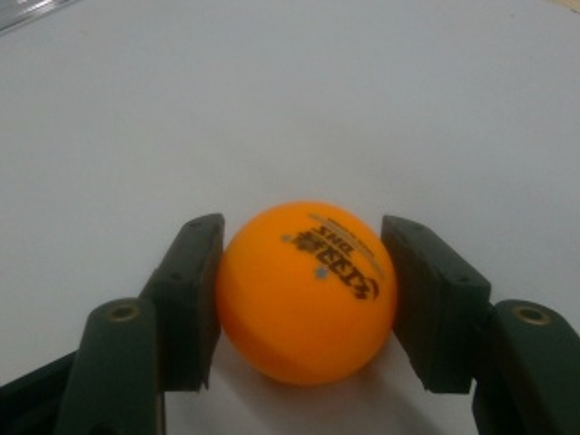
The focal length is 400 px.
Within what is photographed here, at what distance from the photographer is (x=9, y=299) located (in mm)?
112

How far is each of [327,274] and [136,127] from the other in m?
0.12

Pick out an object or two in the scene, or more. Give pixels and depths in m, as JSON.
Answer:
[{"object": "orange ball", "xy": [303, 290], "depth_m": 0.069}]

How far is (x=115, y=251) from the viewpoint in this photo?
0.12 m

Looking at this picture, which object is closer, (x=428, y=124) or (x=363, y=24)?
(x=428, y=124)

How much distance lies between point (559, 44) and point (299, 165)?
0.14 meters

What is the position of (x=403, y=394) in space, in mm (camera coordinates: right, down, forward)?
(29, 45, 102)

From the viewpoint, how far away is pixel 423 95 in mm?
164

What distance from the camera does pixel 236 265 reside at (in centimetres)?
7.6

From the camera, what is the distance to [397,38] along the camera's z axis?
185mm

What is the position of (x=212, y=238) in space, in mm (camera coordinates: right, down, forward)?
(-17, 5, 84)

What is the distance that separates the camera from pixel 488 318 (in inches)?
2.68

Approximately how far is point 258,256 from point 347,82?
0.388 ft

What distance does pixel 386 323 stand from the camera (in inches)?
3.01

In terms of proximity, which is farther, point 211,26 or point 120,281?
point 211,26

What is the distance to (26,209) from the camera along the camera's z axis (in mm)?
130

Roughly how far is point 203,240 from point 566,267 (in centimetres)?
11.0

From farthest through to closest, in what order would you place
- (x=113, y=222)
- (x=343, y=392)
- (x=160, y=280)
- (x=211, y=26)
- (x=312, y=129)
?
(x=211, y=26) → (x=312, y=129) → (x=113, y=222) → (x=343, y=392) → (x=160, y=280)
